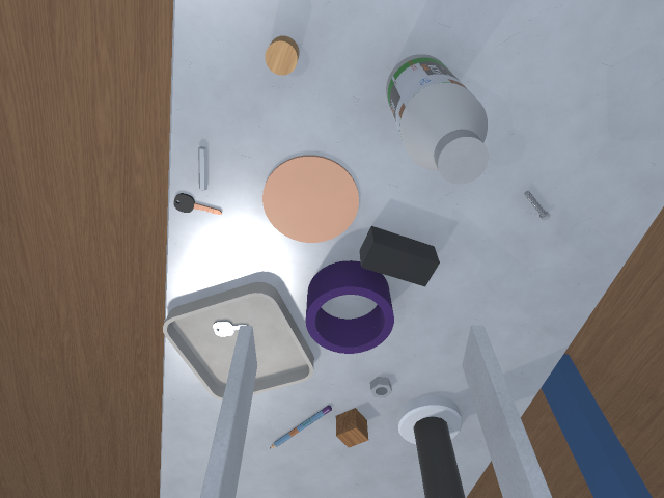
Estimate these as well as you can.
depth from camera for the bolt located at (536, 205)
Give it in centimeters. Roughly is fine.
Approximately 48 cm.
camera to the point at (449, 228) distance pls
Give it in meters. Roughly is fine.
0.50 m from the camera.
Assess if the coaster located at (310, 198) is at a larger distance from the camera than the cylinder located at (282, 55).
yes
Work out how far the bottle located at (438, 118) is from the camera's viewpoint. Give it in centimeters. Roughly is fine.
The camera is 29 cm from the bottle located at (438, 118).
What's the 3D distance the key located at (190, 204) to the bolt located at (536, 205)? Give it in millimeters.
About 356 mm apart.
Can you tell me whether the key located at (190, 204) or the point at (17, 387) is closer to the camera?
The key located at (190, 204), I think.
